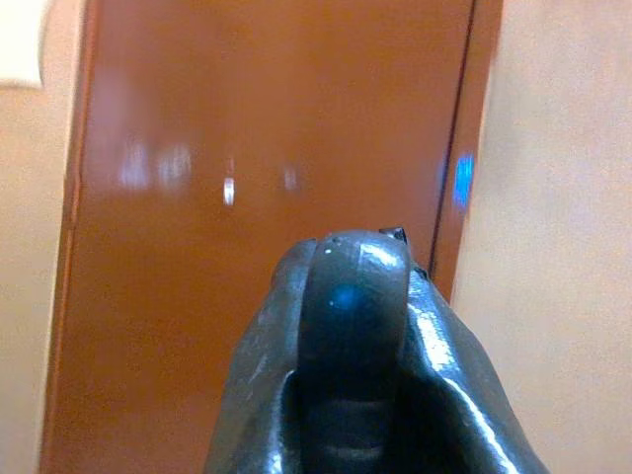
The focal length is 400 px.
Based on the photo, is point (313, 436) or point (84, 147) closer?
point (313, 436)

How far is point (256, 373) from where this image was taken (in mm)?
62

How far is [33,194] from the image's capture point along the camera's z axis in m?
0.891

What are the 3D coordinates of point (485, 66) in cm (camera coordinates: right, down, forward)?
(30.8, -29.9, 72.9)

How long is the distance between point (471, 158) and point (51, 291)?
3.128ft

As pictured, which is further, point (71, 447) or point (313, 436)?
point (71, 447)

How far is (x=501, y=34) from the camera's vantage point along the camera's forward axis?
664 mm

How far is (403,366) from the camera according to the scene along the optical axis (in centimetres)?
6.1

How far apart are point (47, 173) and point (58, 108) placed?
14.6 cm

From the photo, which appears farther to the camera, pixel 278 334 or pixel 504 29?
pixel 504 29

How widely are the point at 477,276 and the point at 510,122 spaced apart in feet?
0.862

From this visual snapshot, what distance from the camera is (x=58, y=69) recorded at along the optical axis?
87.5 centimetres

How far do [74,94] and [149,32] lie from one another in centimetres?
21.3

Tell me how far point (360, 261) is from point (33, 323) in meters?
1.098

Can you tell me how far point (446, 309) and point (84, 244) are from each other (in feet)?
3.120

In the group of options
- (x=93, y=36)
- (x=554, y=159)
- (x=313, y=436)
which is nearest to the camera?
(x=313, y=436)

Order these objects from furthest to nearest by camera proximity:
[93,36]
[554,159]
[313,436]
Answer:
1. [93,36]
2. [554,159]
3. [313,436]

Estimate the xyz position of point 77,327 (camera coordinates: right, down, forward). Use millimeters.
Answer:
(-524, 213, 877)

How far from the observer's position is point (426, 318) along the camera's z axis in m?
0.065

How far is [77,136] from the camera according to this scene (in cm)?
84.8

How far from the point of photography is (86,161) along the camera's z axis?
85.1cm

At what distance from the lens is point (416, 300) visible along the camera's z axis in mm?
67

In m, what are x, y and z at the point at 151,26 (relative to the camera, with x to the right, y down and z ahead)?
(-0.346, -0.429, 0.840)
